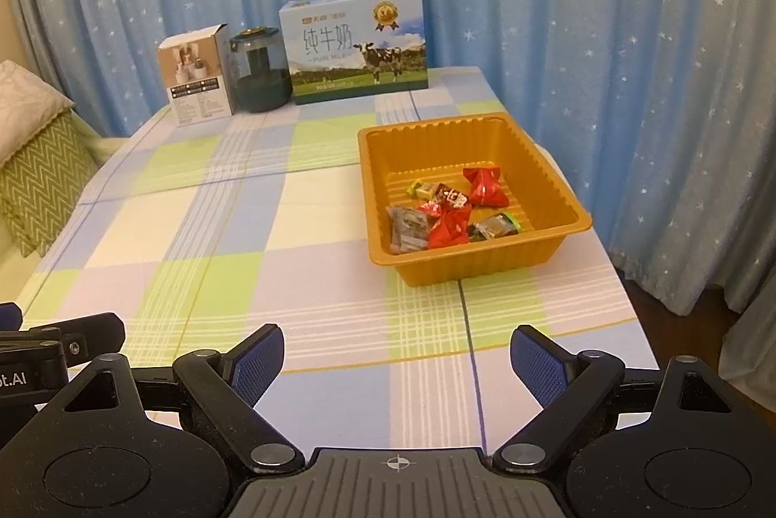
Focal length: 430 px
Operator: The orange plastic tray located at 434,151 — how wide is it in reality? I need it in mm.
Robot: 219 mm
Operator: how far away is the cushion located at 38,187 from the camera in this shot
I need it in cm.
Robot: 104.0 cm
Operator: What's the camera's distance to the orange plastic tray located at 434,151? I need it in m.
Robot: 0.593 m
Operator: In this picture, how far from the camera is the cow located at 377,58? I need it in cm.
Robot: 79.8 cm
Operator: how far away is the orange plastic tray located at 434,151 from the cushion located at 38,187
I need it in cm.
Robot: 130.3 cm
